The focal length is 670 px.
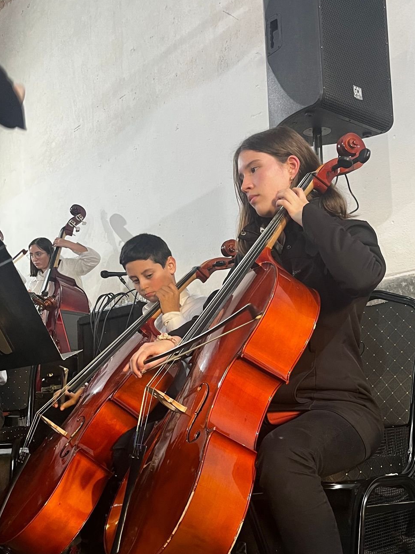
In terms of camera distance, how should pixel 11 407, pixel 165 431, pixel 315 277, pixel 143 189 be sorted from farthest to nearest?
pixel 143 189 → pixel 11 407 → pixel 315 277 → pixel 165 431

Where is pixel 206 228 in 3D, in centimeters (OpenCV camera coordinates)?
(0, -27, 387)

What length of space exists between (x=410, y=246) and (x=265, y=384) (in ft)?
5.35

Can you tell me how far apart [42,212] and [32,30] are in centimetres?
161

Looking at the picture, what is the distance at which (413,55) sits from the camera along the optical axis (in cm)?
275

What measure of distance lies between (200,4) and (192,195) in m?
1.12

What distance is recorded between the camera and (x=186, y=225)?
13.2 feet

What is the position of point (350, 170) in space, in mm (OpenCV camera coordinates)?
(319, -236, 1501)

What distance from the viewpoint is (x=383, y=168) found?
2811 mm

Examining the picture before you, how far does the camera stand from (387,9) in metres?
2.86

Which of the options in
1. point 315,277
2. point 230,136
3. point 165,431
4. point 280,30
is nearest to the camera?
point 165,431

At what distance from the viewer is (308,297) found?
1.32 metres

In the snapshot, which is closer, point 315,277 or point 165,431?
point 165,431

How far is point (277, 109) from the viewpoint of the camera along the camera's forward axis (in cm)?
239

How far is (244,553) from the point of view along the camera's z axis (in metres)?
2.14

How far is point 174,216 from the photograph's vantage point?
4.14 m

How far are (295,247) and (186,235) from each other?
2.44 m

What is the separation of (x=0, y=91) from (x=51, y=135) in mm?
4349

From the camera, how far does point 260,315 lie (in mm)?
1248

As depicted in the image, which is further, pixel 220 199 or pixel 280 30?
pixel 220 199

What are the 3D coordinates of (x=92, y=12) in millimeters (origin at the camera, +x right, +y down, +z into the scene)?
(-847, -1948, 5175)

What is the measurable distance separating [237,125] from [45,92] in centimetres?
272

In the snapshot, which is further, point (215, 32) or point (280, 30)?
point (215, 32)
